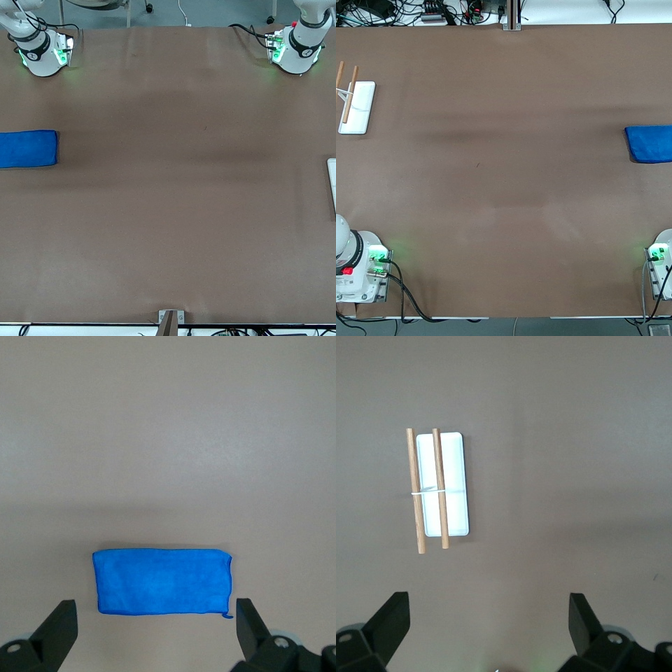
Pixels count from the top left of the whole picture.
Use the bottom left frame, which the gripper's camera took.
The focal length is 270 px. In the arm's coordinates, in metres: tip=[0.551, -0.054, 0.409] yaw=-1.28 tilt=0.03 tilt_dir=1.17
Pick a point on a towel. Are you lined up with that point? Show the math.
Towel: at (162, 580)
Spot straight below the gripper: (171, 513)
Error right in the image ≈ -0.023 m
Error up in the image ≈ -0.148 m
Image right, in the arm's axes = (cos(yaw), sin(yaw)) = (cos(-1.28), sin(-1.28)) = (0.287, -0.958)
Image up, in the arm's axes = (-sin(yaw), cos(yaw)) = (0.958, 0.287)
Move = error right × image right + error up × image up = -0.023 × (0.287, -0.958) + (-0.148) × (0.958, 0.287) = (-0.148, -0.020) m
New position = tip + move = (0.551, -0.054) + (-0.148, -0.020) = (0.403, -0.074) m
Length of the move = √((-0.148)² + (-0.020)²) = 0.149 m
Lined up (within 0.02 m)? 0.149 ≥ 0.02, so no
